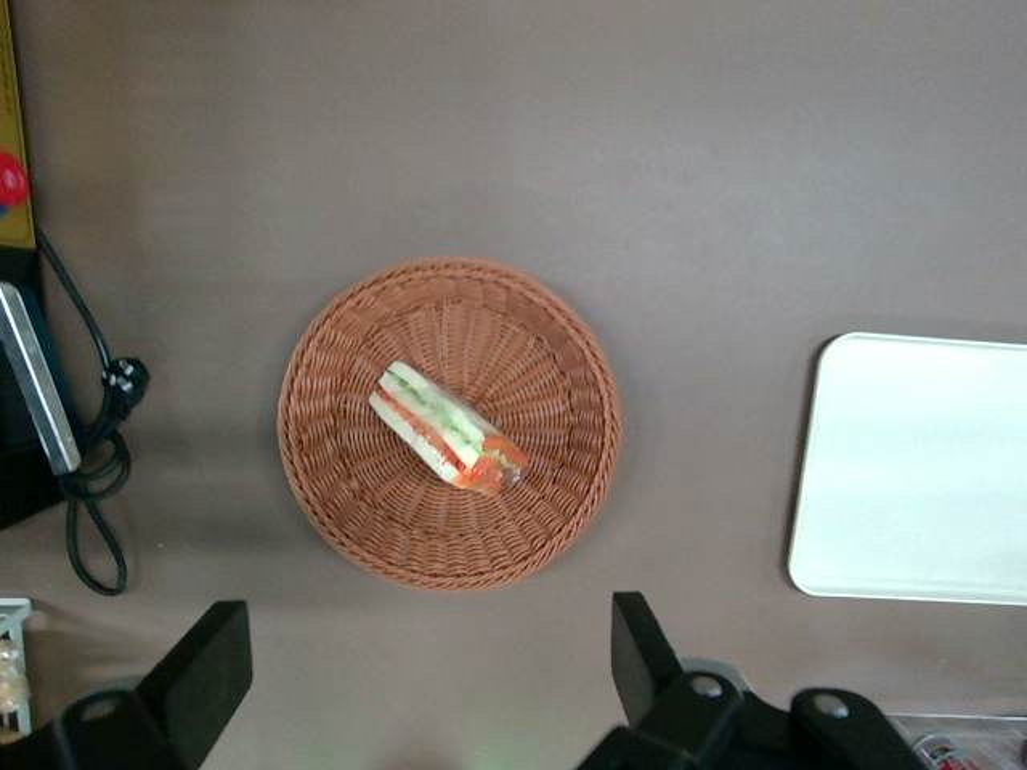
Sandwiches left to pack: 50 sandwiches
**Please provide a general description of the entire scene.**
A round woven basket holding what appears to be a sandwich rests on a plain surface, with a pale rectangular tray to its right. A dark cable with a plug lies at the left beside a partly visible yellow and black object. Two black gripper fingers extend into view from the bottom edge.

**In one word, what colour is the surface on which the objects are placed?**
Grey

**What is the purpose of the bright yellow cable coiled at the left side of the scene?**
The coiled cable at the left is black rather than yellow, and its purpose is not evident from the photo.

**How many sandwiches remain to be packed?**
50 sandwiches

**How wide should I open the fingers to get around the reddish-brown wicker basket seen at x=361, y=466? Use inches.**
11.5 inches

